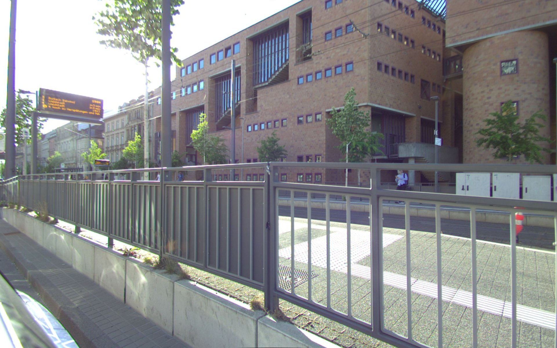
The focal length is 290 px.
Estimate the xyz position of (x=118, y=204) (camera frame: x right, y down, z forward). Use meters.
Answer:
(-1.93, 0.38, 3.58)

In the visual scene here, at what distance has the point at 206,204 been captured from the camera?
1581 centimetres

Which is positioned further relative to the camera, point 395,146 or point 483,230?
point 395,146

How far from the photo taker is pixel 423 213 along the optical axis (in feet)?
33.8

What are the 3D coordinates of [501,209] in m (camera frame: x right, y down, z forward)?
(8.27, 1.29, 10.53)

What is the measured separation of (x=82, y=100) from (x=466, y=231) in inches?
456

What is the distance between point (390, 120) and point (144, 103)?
3042cm

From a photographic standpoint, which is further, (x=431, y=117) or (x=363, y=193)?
(x=431, y=117)

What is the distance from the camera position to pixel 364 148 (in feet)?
82.3

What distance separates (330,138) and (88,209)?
2857 centimetres

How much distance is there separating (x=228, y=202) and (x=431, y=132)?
3090 cm

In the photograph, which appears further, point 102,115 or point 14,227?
point 102,115

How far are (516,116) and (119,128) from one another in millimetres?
70864

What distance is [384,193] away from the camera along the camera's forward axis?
46.7 feet

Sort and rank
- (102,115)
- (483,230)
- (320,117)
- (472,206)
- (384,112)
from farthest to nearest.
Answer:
(320,117), (384,112), (472,206), (102,115), (483,230)

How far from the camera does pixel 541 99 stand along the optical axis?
2261cm

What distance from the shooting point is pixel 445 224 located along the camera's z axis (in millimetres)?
8536

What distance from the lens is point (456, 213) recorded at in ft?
31.6

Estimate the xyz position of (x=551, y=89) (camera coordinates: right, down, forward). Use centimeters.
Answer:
(2224, -651, 2326)

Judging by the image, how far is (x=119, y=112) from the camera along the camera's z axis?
68.5m

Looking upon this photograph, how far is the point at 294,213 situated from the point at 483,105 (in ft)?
72.4

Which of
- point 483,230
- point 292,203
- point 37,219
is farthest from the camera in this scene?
point 292,203

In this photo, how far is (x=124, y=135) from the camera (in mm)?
64721
